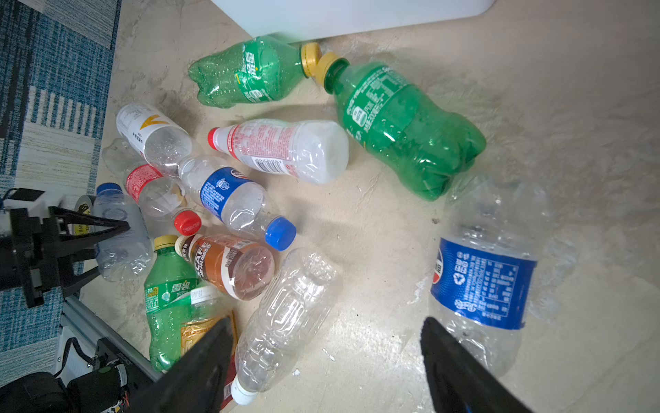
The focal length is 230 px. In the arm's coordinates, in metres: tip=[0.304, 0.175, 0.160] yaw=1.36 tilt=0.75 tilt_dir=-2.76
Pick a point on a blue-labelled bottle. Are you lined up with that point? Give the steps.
Blue-labelled bottle: at (482, 286)
Going straight down, the gripper lands at: (393, 280)
Error right in the picture ≈ 0.064 m
Error up in the picture ≈ 0.010 m (measured in the arm's xy plane; from this camera angle, the point appears below the landing spot)
Picture right, in the arm's axes = (cos(yaw), sin(yaw)) = (cos(1.36), sin(1.36)) = (0.209, 0.978)
Picture up, in the arm's axes = (-sin(yaw), cos(yaw)) = (-0.978, 0.209)
Move = error right × picture right + error up × picture up = 0.064 × (0.209, 0.978) + 0.010 × (-0.978, 0.209) = (0.004, 0.065) m
Target = tip + move = (0.304, 0.175) + (0.004, 0.065) = (0.308, 0.240) m
Distance to move = √(0.004² + 0.065²) = 0.065 m
Lined up (within 0.02 m)? 0.065 ≥ 0.02, so no
